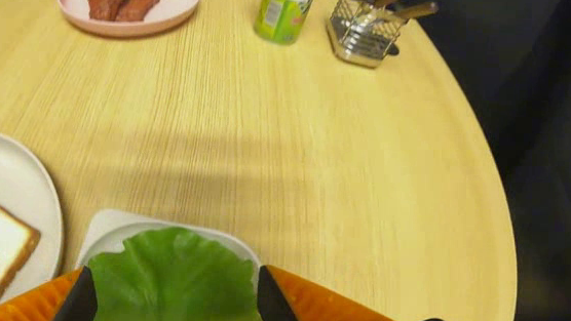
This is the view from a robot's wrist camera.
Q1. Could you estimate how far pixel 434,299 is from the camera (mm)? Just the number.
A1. 280

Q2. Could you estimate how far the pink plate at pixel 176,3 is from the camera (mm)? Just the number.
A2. 405

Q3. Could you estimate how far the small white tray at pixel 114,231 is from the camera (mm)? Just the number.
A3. 220

